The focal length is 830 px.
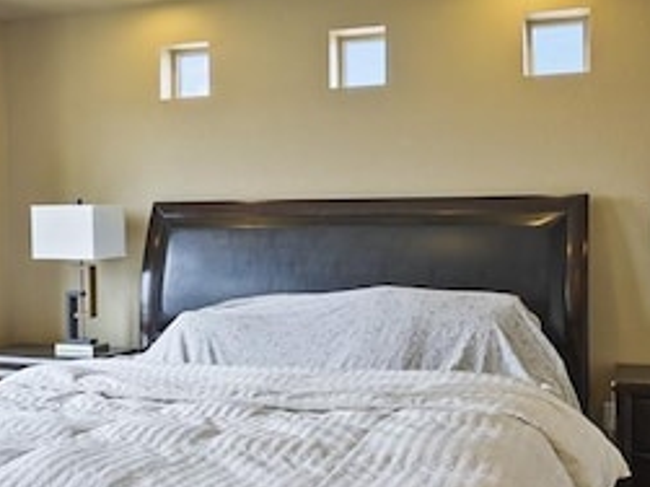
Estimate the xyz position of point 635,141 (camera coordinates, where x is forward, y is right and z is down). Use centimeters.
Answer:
(361, 137, -45)

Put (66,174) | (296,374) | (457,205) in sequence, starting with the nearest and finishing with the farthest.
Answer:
(296,374)
(457,205)
(66,174)

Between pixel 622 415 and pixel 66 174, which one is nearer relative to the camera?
pixel 622 415

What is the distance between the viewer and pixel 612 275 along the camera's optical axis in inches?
143

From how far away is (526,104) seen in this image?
3.75 m

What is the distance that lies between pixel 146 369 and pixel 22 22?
2577mm

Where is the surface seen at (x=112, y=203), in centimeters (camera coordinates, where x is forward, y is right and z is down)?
(452, -114, -21)

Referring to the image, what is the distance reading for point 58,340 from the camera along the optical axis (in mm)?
4646

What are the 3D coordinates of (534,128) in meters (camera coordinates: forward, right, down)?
(3.74, 0.95, -0.52)

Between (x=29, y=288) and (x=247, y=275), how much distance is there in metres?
1.53

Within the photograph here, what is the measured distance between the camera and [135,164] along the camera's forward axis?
447 cm

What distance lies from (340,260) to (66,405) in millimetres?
1485

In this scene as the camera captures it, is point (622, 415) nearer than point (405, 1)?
Yes

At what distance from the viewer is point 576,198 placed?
359 cm

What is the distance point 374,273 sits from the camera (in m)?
3.73

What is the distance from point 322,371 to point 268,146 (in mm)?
1537

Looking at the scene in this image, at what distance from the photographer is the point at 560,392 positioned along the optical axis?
3.09 m

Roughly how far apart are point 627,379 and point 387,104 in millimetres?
1667

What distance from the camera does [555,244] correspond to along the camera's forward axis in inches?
139

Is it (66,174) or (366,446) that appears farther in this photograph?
(66,174)

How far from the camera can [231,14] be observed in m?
4.28

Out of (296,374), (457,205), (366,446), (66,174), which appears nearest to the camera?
(366,446)

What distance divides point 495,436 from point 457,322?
1070 mm
